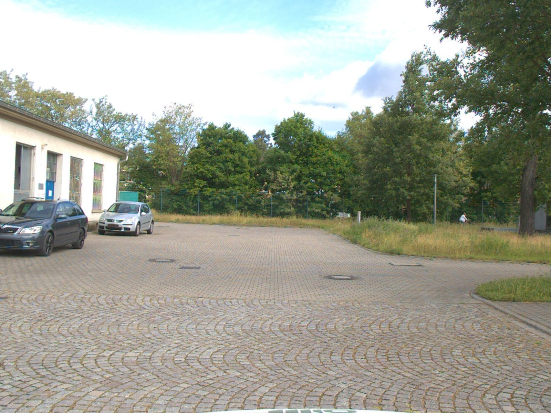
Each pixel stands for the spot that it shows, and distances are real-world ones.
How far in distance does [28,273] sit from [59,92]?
2059 inches

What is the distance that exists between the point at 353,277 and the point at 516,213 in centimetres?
1979

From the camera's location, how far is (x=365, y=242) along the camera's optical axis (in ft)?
72.7

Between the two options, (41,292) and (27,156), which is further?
(27,156)

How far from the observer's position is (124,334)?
6.49m

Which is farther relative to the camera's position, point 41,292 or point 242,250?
point 242,250

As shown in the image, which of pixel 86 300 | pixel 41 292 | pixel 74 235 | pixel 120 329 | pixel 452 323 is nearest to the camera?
pixel 120 329

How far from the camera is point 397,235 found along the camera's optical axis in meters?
21.5

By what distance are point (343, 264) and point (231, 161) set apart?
143ft

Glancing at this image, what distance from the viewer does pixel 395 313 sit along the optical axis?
26.6 ft

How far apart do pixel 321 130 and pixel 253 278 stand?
1978 inches

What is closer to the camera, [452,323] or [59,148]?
[452,323]

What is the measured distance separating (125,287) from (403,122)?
34835mm

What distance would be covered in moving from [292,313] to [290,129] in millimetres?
52273

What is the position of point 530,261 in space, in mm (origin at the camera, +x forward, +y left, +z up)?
(17301, -7987, -1643)

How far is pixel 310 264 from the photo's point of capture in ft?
51.6

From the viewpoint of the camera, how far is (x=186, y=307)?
27.0 ft

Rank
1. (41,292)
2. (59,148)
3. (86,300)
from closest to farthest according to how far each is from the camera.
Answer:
(86,300) < (41,292) < (59,148)

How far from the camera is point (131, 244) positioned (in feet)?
67.2

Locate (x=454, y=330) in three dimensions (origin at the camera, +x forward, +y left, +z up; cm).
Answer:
(700, -225, -150)

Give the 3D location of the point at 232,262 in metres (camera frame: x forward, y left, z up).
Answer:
(16.06, 1.24, -1.54)

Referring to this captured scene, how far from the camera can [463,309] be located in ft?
27.9

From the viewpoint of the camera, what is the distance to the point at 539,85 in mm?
9995
